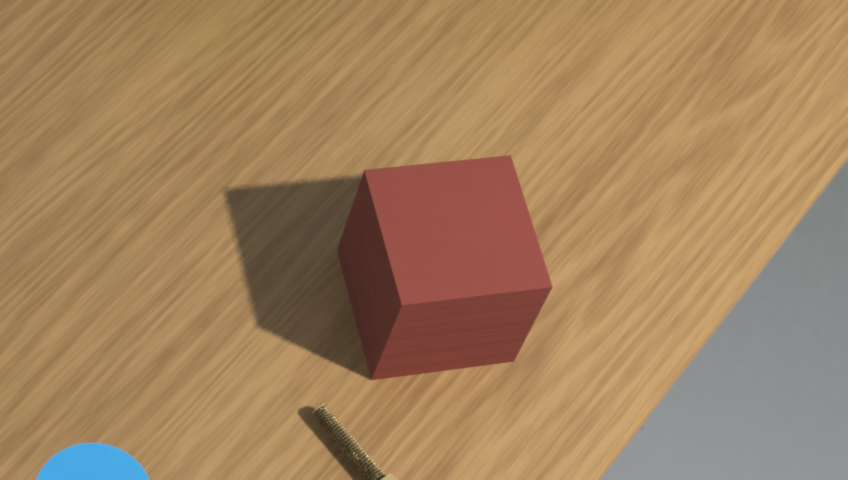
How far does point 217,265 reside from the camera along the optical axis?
75.8 centimetres

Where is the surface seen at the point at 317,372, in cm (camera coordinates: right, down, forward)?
(-3.7, 4.6, 74.4)

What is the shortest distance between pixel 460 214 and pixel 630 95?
138mm

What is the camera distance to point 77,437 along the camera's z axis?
0.712m

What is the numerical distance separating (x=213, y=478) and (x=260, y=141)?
137 mm

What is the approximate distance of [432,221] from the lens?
2.370 feet

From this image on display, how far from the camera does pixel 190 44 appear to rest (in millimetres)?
805

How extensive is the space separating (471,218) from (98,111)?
15.0 centimetres

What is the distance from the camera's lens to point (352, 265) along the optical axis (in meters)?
0.754

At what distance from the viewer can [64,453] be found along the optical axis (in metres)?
0.550

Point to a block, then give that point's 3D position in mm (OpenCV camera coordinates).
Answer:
[442,266], at (6, 9, 714)

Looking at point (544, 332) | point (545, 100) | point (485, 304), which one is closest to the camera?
point (485, 304)

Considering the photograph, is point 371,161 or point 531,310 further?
point 371,161

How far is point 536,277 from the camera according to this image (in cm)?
71.9

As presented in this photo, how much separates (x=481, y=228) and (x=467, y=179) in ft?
0.065

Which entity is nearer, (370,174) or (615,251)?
(370,174)

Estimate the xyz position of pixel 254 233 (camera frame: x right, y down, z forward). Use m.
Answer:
(-0.060, -0.002, 0.768)

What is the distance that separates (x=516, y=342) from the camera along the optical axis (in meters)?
0.749
